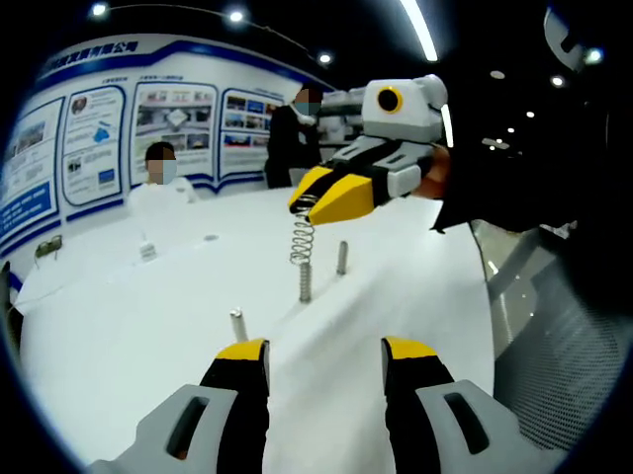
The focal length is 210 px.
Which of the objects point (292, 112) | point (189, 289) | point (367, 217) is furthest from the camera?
point (292, 112)

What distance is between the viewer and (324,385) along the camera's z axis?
15.9 cm

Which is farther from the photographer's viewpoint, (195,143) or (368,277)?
(195,143)

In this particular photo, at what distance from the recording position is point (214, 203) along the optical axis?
33.02 inches

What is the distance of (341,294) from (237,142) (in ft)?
7.904

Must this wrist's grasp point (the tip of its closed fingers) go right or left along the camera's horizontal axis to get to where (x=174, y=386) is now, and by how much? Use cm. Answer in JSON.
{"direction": "left", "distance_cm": 14.1}

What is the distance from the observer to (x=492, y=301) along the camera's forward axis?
303 millimetres

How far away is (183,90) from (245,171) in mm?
1286

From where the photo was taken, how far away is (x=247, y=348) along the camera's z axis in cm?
9.0

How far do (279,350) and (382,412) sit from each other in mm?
121

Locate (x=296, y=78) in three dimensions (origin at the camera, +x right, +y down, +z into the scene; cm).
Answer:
(-37.4, -242.3, 239.6)

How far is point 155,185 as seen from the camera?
3.161 feet

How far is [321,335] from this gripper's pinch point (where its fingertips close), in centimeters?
11.7

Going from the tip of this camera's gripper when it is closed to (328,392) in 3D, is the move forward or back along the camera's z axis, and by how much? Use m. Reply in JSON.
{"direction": "forward", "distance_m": 0.036}

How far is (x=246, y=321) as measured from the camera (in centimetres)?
23.0

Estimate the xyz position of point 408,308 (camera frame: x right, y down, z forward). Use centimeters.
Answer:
(12.4, 9.4, 26.9)

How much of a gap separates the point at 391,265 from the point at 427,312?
149 millimetres

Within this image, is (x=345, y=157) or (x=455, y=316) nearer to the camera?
(x=345, y=157)

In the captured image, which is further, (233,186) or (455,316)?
(233,186)

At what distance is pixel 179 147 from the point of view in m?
1.573

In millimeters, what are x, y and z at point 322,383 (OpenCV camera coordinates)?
(1, 130, 161)

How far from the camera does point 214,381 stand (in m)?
0.061

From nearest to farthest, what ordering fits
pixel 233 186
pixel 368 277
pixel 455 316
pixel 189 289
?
pixel 455 316
pixel 189 289
pixel 368 277
pixel 233 186

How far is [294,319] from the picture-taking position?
0.243 m

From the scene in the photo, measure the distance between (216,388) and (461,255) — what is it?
0.570m

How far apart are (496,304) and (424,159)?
343 millimetres

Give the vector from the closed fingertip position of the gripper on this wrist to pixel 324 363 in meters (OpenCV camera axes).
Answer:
(0.000, 0.063, 0.068)
